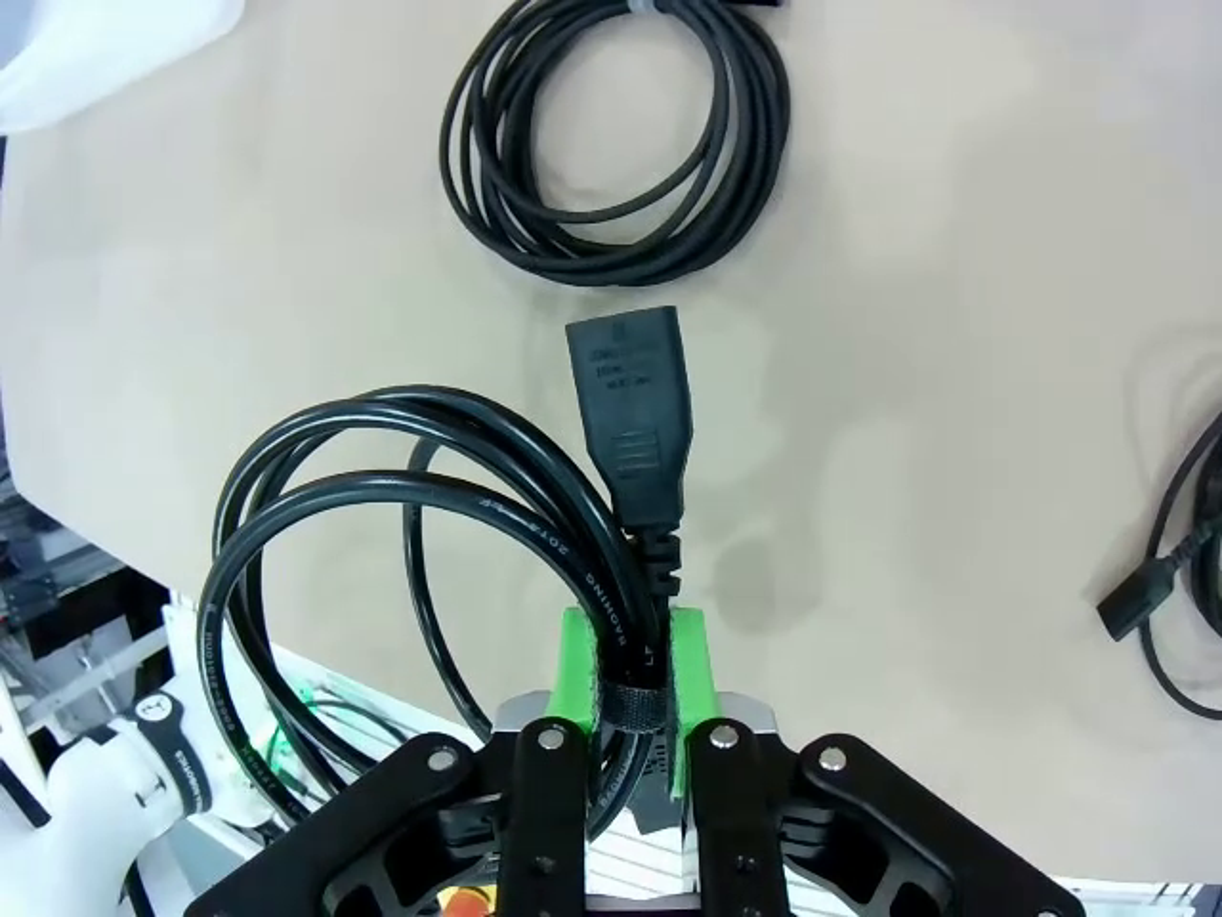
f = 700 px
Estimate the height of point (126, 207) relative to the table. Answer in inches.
0.0 inches.
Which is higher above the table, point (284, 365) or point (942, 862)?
Point (942, 862).
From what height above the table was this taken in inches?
9.6 inches.
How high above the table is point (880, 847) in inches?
6.7 inches.
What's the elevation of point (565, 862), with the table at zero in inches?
7.5 inches.
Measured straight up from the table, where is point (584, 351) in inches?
4.9 inches.
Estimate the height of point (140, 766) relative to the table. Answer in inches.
1.6 inches.
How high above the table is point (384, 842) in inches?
7.7 inches.
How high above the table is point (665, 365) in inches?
4.7 inches.
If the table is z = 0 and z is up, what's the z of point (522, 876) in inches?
7.7 inches.
